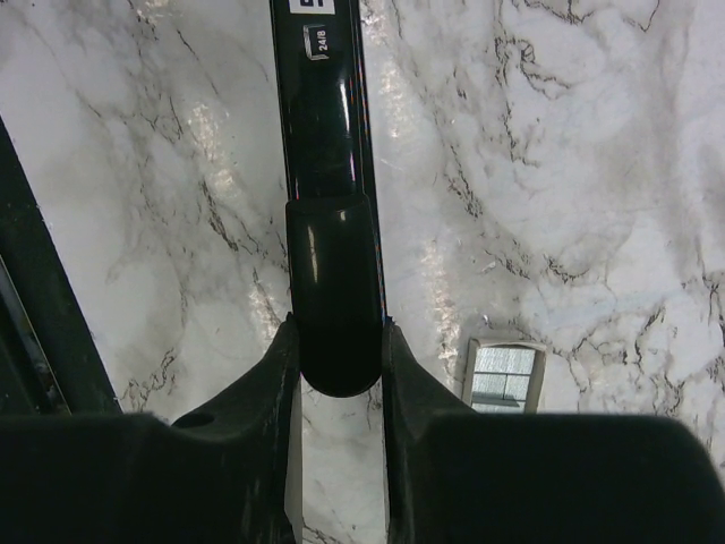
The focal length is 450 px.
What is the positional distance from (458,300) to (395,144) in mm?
71

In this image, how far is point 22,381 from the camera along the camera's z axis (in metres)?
0.192

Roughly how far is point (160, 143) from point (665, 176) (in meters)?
0.207

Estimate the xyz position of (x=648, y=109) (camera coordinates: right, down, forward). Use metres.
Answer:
(0.115, -0.067, 0.179)

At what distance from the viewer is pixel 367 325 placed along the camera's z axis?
0.428 ft

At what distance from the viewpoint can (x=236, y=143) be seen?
17.4 cm

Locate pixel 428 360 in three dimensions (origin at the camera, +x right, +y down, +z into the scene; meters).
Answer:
(0.028, 0.039, 0.199)

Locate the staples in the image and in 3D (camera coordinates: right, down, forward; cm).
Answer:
(504, 375), at (6.1, 4.5, 19.5)

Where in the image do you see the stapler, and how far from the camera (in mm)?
(323, 170), 129 mm

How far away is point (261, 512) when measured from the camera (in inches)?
2.79

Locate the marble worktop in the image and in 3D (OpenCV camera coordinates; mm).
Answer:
(544, 136), at (72, -56, 179)

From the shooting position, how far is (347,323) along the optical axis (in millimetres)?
130

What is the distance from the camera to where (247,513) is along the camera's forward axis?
6.4cm

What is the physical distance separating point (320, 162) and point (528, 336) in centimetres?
12.6

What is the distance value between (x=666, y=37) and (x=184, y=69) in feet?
0.616

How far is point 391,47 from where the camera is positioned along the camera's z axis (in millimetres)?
169

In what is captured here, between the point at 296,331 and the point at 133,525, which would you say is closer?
the point at 133,525

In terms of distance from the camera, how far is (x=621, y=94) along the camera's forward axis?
177 mm

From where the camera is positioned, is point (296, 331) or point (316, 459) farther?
point (316, 459)

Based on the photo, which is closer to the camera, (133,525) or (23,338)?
(133,525)
